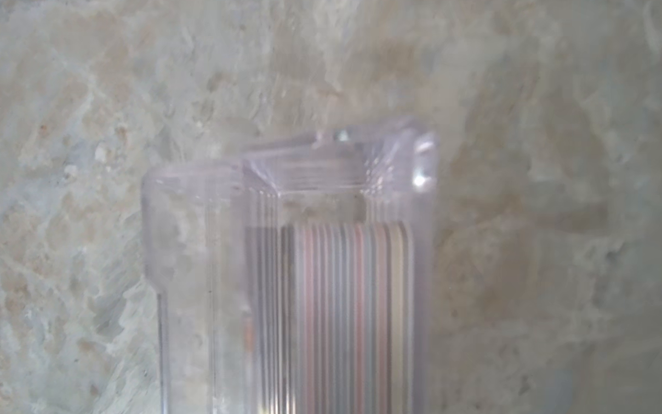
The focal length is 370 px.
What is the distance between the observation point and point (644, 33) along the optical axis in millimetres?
107

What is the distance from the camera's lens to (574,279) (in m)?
0.11

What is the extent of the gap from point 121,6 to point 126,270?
0.09m

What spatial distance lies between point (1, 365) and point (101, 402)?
55 mm

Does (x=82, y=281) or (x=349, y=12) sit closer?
(x=349, y=12)

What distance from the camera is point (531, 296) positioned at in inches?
4.26

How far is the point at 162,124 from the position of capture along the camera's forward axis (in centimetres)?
14.1

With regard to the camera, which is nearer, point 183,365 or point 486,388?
point 486,388

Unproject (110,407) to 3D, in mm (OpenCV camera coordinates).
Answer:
(-90, 76, 141)

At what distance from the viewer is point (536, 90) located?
4.41 inches

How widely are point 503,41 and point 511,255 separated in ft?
0.19

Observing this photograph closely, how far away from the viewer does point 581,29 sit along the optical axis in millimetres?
110

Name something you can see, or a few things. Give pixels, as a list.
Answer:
- credit cards (353,329)

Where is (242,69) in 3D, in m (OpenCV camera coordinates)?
(-0.031, -0.044, 0.135)

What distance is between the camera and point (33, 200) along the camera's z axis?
155mm

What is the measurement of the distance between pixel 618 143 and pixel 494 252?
0.04 m

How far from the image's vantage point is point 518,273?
0.360 feet

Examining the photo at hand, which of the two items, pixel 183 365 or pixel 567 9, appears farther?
pixel 183 365
